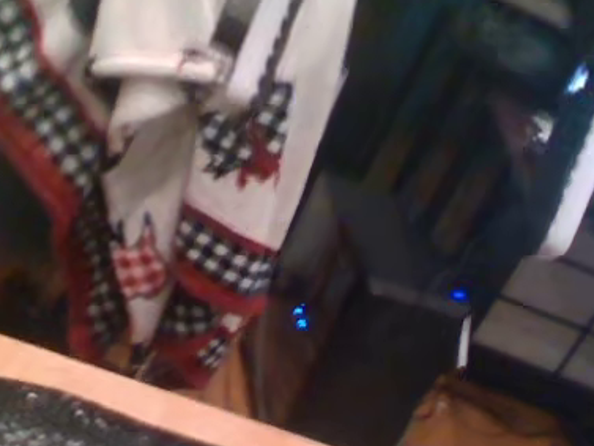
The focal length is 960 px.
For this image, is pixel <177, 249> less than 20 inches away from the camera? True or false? False.
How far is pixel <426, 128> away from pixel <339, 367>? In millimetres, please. 976 millimetres.
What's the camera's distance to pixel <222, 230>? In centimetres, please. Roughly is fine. 119 centimetres.
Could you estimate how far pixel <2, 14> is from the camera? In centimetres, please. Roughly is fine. 107 centimetres.
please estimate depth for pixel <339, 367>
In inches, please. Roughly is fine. 73 inches.
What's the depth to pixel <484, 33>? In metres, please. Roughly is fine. 2.51 metres.
